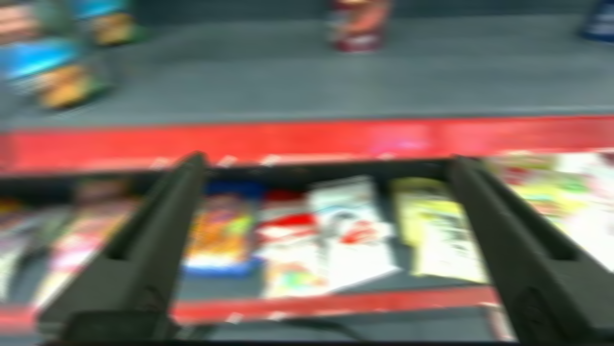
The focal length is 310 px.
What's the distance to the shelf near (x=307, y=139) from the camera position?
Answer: 32.2 cm
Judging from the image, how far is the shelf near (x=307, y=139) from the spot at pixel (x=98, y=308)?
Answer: 26.9 cm
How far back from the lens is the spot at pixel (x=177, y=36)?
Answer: 49.6 cm
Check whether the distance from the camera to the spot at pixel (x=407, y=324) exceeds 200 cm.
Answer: No
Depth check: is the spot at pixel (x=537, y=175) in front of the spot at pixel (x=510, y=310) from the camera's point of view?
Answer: No
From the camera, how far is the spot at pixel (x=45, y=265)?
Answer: 67.9 cm
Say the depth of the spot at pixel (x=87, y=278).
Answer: 7.2 cm
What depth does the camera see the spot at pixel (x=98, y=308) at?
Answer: 6.5 cm
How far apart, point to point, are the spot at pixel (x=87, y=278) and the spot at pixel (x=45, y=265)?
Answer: 81.6 cm
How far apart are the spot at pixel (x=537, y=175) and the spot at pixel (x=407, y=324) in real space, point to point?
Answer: 60.0 cm
